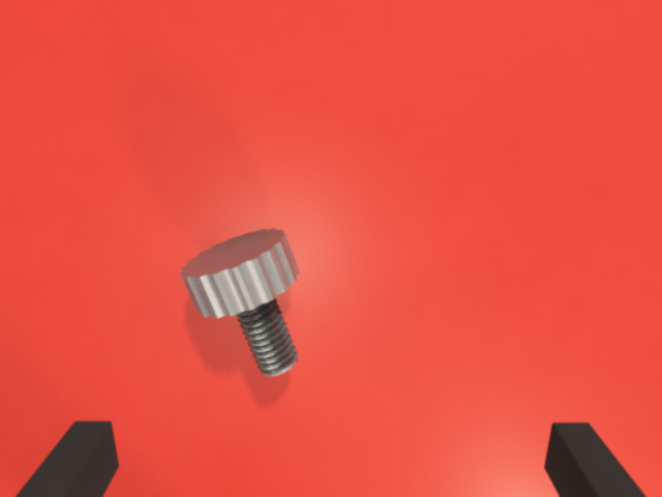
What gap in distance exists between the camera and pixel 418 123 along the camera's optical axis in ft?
0.74

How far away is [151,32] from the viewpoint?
8.38 inches

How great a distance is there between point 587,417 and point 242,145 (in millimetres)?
234

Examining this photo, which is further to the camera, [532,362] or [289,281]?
[532,362]

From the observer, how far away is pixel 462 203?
238 millimetres

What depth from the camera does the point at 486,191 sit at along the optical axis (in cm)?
23.6

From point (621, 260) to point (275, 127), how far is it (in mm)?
179

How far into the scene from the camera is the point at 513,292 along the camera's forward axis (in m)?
0.25

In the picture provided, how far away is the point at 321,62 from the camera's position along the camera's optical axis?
0.713ft

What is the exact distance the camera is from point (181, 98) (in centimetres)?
22.2

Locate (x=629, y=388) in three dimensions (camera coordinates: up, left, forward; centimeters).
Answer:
(-7.5, -16.1, 27.3)

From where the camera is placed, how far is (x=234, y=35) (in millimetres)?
213

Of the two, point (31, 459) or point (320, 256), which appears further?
point (31, 459)

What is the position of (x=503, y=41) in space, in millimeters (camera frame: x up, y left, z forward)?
(88, -73, 215)

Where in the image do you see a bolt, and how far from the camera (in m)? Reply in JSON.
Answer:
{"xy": [245, 286], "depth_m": 0.200}

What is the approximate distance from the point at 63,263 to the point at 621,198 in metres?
0.27

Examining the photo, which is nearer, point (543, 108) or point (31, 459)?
point (543, 108)

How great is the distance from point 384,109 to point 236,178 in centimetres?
7.4
